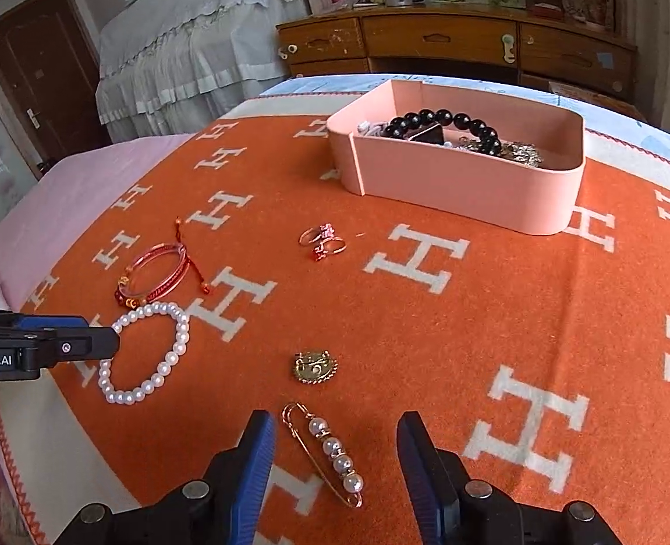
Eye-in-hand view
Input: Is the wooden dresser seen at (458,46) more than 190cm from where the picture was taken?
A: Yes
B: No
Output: B: No
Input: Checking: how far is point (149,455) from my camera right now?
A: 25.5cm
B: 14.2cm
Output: B: 14.2cm
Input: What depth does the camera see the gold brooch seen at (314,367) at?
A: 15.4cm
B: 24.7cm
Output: A: 15.4cm
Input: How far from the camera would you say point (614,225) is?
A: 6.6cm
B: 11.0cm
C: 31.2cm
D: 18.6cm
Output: D: 18.6cm
